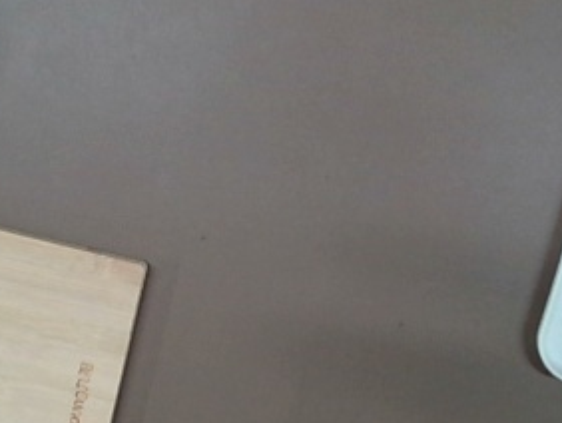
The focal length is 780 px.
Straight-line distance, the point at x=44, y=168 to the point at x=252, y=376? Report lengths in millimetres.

227mm

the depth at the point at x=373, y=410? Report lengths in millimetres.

614mm

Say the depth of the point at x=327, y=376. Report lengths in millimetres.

610mm

